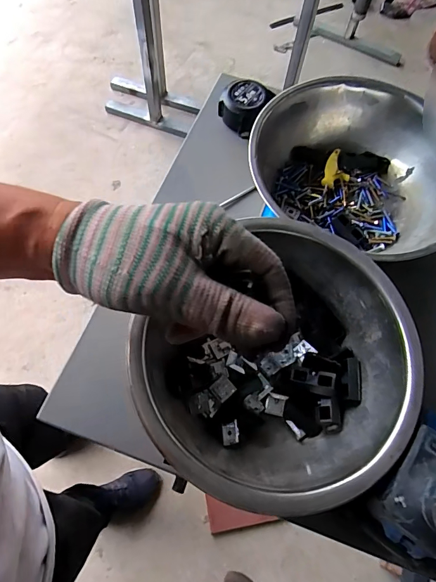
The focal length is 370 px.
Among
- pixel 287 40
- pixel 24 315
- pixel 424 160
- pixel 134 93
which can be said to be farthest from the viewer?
pixel 287 40

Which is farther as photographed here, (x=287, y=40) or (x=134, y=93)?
(x=287, y=40)

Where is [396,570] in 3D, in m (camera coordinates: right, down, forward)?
(0.502, 0.787, 1.054)

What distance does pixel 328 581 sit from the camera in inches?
43.08

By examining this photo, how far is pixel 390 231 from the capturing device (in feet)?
1.449

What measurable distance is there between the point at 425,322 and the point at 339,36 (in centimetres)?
215.0

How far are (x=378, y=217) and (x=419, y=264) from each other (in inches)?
3.04

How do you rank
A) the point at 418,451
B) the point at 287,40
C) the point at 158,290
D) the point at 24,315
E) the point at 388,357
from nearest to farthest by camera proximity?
1. the point at 158,290
2. the point at 418,451
3. the point at 388,357
4. the point at 24,315
5. the point at 287,40

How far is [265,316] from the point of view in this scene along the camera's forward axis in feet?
0.667

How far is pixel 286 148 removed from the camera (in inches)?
18.42

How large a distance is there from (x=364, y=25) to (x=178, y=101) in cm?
136.6

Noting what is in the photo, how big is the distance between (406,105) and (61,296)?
1.260 m

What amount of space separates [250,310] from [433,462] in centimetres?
19.3

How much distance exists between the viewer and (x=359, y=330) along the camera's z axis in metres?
0.365

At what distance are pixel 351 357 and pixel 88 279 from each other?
26.3 centimetres

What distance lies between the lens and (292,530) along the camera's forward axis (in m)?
1.166

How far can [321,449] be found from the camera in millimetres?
332

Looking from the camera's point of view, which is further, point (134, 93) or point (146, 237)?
point (134, 93)

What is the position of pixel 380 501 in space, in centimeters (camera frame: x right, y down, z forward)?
(11.7, 15.2, 27.0)

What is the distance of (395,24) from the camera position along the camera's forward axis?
7.322 ft

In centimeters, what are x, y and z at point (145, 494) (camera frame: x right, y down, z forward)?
(-21.5, 60.2, 111.2)

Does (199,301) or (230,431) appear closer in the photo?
(199,301)

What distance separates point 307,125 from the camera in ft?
1.514
